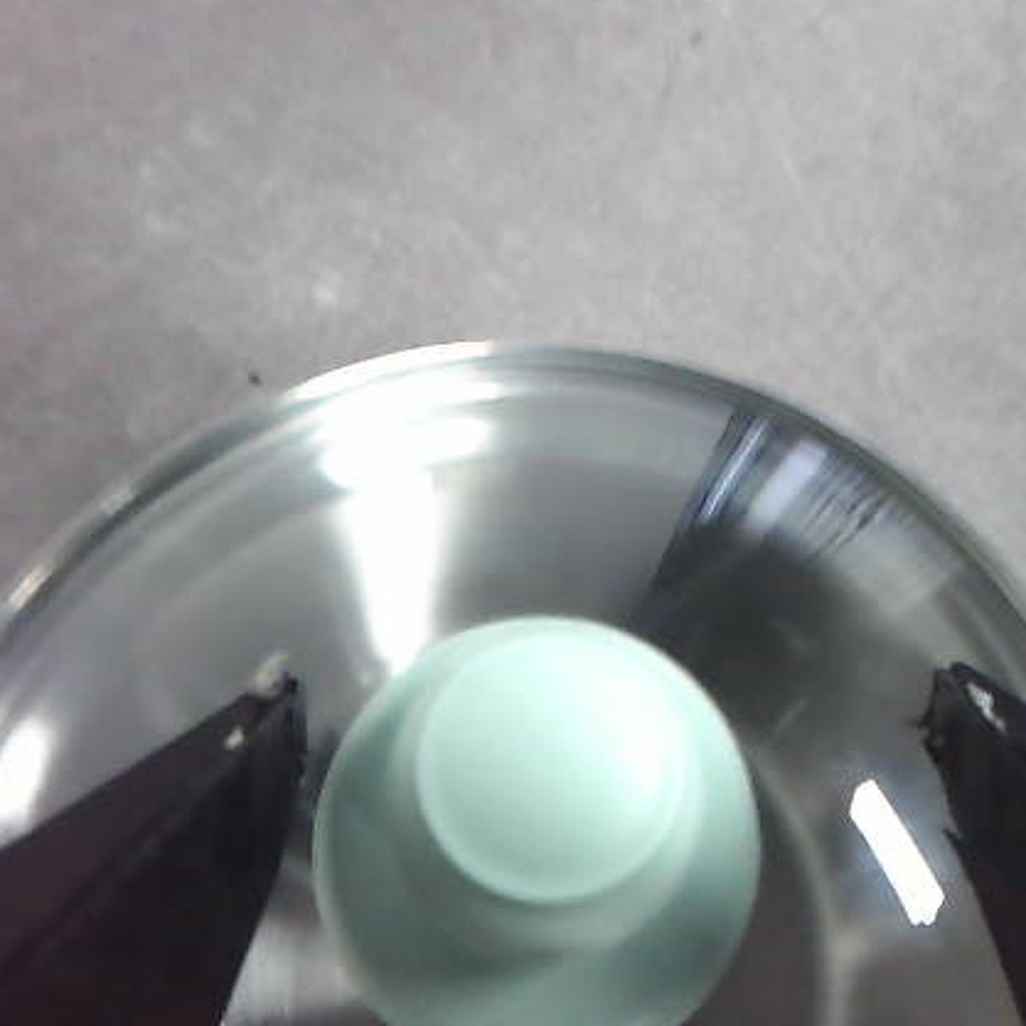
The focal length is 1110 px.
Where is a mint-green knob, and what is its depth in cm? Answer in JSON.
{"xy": [540, 852], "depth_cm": 10.5}
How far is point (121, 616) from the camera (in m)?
0.16
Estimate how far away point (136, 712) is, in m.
0.16
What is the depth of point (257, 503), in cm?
16.9
